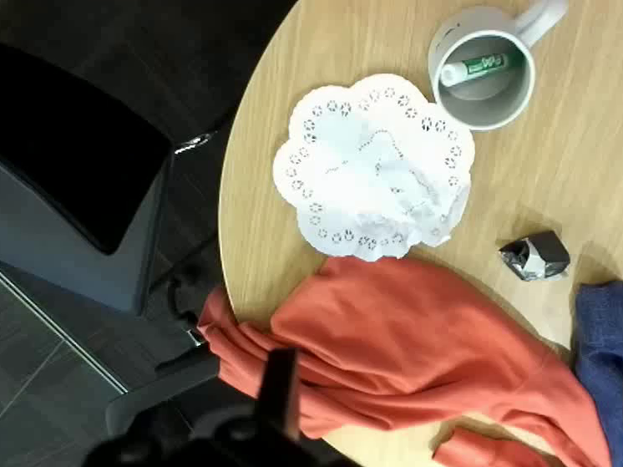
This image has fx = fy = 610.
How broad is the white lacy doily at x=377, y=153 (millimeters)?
226 millimeters

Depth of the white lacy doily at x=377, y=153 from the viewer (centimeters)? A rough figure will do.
68 centimeters

